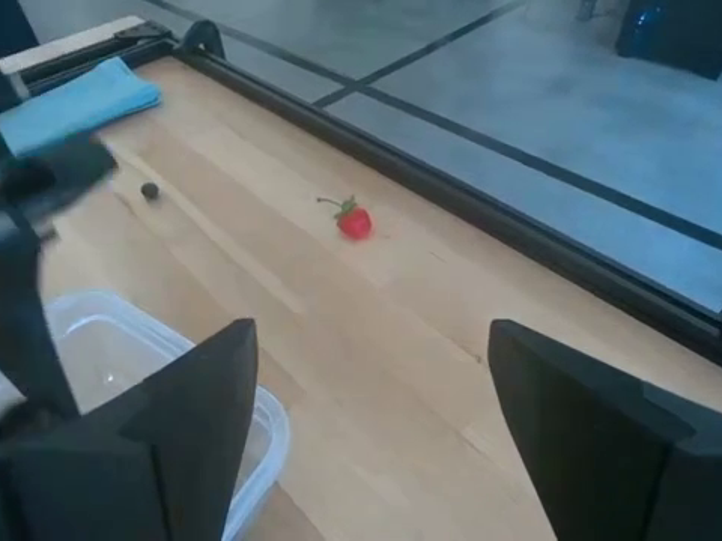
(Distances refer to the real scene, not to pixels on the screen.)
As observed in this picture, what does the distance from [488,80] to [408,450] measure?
2.568 metres

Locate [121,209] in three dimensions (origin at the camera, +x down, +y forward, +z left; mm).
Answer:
(-58, 448, 227)

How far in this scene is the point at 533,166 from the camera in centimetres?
202.0

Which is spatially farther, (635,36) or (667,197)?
(635,36)

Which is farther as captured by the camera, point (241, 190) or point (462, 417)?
point (241, 190)

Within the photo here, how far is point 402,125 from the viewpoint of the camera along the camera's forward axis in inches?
88.75

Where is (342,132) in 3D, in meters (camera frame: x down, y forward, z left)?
(-0.141, 0.503, 0.020)

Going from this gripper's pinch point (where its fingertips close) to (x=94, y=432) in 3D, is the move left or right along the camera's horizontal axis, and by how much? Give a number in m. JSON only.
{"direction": "left", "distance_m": 0.036}

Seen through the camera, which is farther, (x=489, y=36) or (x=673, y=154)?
(x=489, y=36)

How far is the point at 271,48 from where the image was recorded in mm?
2927

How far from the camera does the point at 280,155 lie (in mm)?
503

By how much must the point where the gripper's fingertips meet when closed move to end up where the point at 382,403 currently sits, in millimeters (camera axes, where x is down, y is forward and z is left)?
(66, 204, -10)

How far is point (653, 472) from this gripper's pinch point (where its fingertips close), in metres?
0.057

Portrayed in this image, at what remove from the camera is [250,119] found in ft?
1.821

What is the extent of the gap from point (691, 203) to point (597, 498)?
2.143 meters

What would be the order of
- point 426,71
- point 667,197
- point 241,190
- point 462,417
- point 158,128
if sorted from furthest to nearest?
point 426,71 → point 667,197 → point 158,128 → point 241,190 → point 462,417

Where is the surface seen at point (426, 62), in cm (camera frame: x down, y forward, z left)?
(-114.3, 271.1, -35.5)

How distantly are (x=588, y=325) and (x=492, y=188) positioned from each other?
1645 millimetres

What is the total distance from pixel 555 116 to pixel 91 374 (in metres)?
2.387

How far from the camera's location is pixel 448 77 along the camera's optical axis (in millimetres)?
2576

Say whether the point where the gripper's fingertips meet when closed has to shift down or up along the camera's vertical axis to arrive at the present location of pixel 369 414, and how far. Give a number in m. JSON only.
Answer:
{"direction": "down", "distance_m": 0.072}

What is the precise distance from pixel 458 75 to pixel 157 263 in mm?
2502

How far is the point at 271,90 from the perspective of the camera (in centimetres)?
57.6

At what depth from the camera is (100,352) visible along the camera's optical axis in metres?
0.298

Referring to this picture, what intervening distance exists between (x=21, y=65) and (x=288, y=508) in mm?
712

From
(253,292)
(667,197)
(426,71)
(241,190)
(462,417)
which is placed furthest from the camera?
(426,71)

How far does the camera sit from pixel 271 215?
438 millimetres
